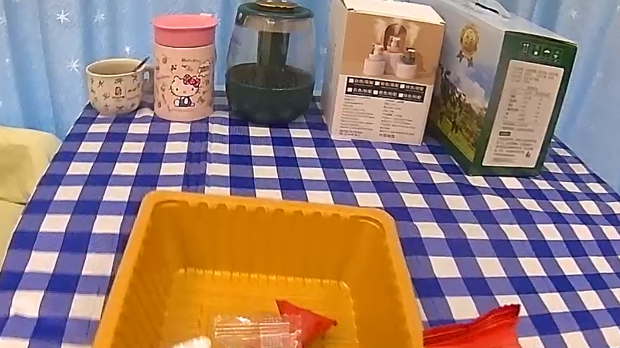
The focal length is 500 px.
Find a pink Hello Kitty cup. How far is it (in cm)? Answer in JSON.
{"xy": [183, 69], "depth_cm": 64.4}
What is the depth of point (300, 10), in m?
0.630
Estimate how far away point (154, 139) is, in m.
0.630
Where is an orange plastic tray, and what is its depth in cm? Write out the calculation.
Pixel: (395, 261)
Edge pixels: (107, 298), (416, 299)
Apparent size = √((416 - 107)² + (299 - 298)²) = 309 px
True size ≈ 21.9 cm
Depth = focal length × true size / apparent size = 500 × 21.9 / 309 = 35.4 cm
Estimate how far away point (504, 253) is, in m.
0.499
